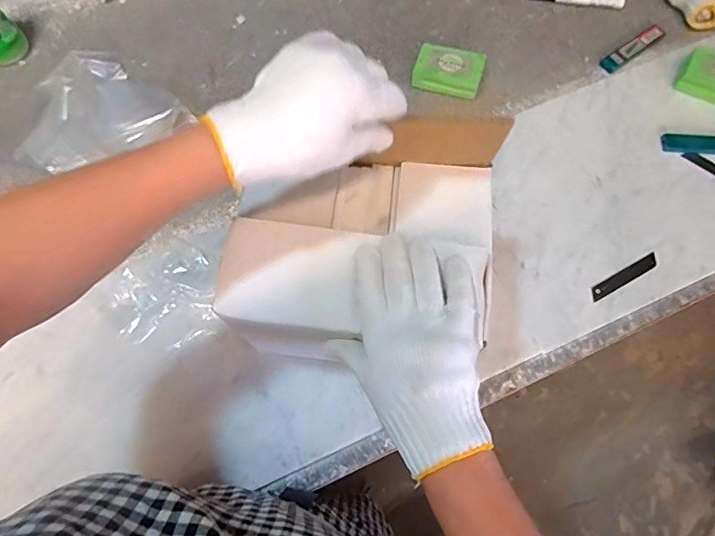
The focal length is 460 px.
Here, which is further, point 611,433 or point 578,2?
point 611,433

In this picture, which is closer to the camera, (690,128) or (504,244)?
(504,244)

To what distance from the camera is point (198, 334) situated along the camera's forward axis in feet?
1.78

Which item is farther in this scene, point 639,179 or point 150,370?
point 639,179

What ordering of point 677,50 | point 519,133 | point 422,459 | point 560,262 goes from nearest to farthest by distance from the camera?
1. point 422,459
2. point 560,262
3. point 519,133
4. point 677,50

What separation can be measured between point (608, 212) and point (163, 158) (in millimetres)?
545

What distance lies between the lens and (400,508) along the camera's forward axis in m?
1.18

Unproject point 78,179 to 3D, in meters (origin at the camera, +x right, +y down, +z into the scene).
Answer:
(-0.166, -0.052, 0.275)

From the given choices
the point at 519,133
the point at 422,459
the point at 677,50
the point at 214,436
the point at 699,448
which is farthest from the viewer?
the point at 699,448

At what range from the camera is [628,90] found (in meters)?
0.68

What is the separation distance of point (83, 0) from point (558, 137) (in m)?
0.77

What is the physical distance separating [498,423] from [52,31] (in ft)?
4.15

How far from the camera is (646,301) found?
558mm

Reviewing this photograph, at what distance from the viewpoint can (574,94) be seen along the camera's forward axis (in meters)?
0.68

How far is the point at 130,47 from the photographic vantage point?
0.71 metres

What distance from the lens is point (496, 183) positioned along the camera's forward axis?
1.968 feet

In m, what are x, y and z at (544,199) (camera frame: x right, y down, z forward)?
(0.242, -0.089, 0.601)

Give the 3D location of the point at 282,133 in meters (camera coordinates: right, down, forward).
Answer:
(-0.047, -0.085, 0.293)

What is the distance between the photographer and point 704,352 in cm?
132.4

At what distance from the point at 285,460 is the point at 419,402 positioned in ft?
0.79

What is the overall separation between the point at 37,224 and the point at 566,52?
0.73 m

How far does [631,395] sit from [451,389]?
120.0 cm

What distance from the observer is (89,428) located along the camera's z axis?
1.698 ft
